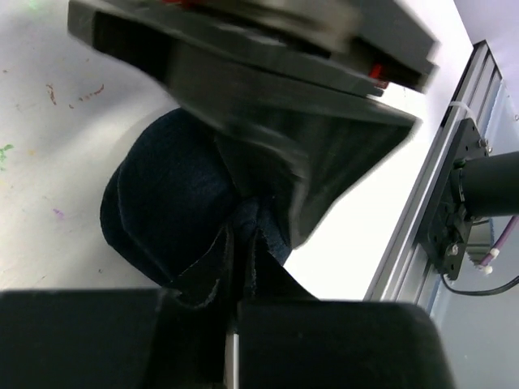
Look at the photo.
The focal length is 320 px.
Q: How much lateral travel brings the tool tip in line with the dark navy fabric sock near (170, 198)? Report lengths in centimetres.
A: left 3.5
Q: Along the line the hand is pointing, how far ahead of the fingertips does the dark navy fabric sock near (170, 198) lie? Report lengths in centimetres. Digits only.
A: 1.2
